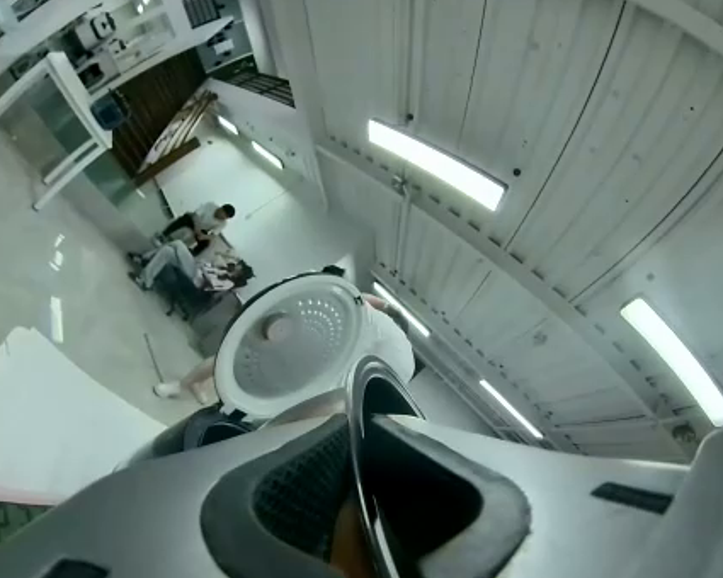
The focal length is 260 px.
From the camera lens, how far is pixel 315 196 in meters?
4.21

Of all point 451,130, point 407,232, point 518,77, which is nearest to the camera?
point 518,77

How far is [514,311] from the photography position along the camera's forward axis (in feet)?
8.24

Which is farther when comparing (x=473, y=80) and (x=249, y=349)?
(x=473, y=80)

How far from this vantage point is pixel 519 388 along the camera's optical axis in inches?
130.65

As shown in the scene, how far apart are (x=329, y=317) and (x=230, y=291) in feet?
9.98

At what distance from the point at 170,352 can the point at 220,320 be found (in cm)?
93.1

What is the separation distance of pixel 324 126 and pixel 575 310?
11.323 ft

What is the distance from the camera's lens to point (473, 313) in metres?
3.17

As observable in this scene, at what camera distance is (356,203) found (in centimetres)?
368.1

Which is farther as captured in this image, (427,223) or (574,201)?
(427,223)

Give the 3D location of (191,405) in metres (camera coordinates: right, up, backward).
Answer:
(-1.361, -0.937, -1.733)

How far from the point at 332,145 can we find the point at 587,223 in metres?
2.86

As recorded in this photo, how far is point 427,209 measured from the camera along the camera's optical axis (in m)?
2.40

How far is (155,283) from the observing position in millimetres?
2402

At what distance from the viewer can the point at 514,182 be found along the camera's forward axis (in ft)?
5.42

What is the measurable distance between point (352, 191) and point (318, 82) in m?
1.49

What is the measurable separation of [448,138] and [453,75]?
504 mm

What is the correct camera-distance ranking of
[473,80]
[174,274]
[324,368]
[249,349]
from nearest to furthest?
[249,349] → [324,368] → [473,80] → [174,274]

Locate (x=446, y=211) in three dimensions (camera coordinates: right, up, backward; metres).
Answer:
(0.825, 0.752, -2.371)

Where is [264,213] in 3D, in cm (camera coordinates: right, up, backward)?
(-161.6, 126.8, -404.2)

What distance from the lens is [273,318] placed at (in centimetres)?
32.8

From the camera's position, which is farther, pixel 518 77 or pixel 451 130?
pixel 451 130
